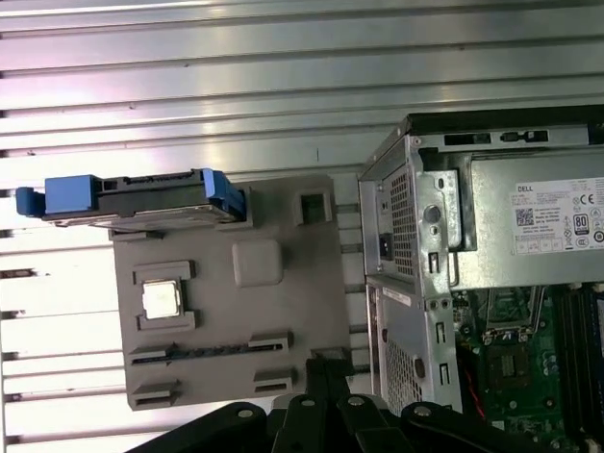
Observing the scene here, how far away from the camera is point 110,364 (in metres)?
0.368

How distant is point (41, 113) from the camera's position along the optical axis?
38.1 centimetres

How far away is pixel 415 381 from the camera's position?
229 millimetres

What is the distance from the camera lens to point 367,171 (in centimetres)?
33.3

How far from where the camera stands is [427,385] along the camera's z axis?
0.686 feet

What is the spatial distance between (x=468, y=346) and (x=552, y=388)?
0.095 metres

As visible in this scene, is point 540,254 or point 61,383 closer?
point 540,254

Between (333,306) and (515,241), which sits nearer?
(515,241)

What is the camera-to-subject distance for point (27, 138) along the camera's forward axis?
1.243ft

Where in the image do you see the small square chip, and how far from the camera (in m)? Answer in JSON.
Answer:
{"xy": [161, 298], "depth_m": 0.351}

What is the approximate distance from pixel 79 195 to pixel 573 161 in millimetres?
289

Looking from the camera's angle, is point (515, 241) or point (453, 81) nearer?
point (515, 241)

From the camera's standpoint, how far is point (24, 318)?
369mm

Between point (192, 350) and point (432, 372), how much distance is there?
0.772 feet

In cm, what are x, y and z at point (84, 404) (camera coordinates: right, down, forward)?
(-21.2, 17.4, 36.5)

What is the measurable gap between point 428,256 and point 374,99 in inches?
9.11

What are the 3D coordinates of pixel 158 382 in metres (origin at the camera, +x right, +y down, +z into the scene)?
(-0.137, 0.148, 0.359)

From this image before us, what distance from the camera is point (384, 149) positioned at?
0.264 meters
